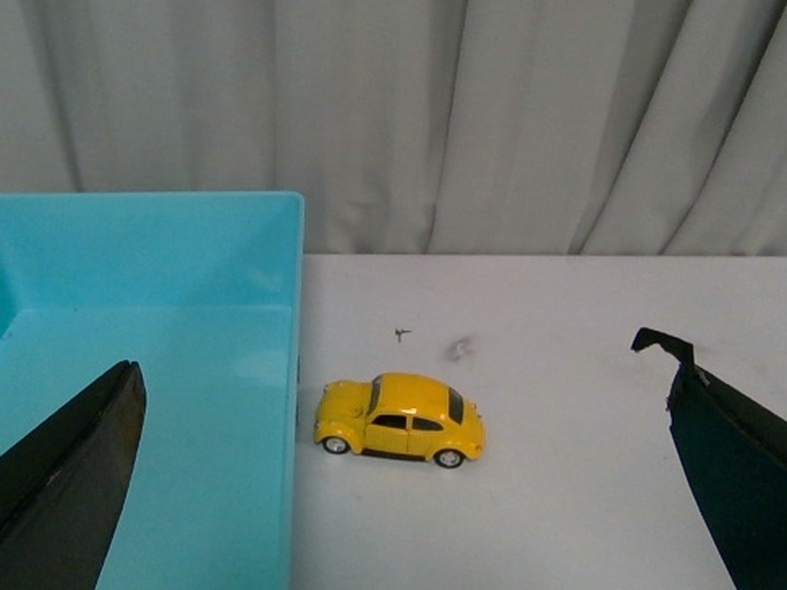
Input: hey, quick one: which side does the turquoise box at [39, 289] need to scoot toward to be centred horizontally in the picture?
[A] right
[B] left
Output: A
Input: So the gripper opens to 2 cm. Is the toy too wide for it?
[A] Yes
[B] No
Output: A
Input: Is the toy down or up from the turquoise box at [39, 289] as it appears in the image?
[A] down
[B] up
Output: A
